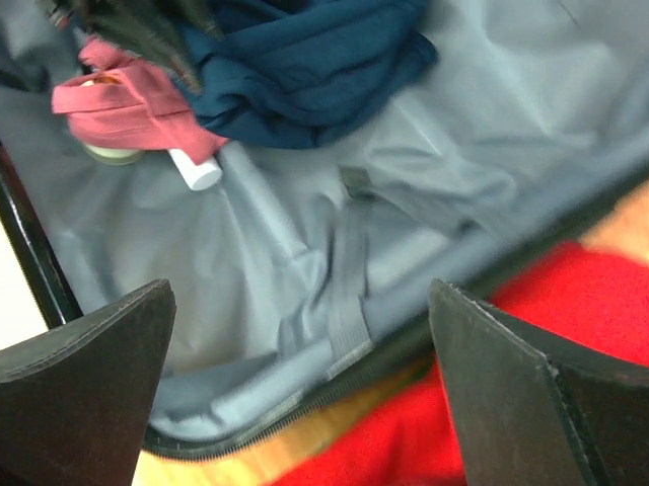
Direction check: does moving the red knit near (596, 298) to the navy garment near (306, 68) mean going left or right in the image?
Left

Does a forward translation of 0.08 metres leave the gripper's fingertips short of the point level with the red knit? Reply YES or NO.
NO

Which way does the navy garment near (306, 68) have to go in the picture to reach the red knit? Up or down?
Down

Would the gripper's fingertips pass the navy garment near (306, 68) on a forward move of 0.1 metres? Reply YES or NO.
NO

